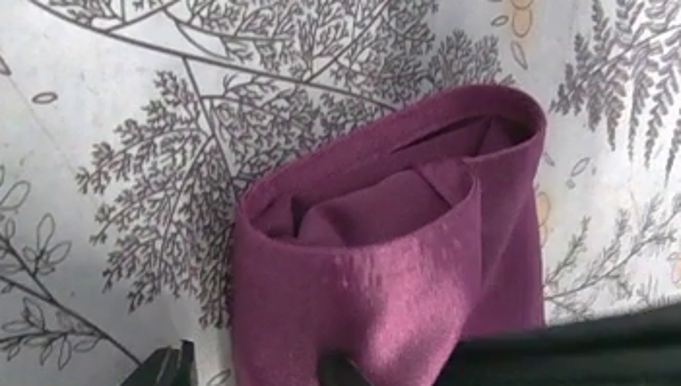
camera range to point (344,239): 0.16 m
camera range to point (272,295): 0.14 m
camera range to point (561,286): 0.25 m
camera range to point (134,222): 0.14 m
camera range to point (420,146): 0.17 m
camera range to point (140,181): 0.14 m
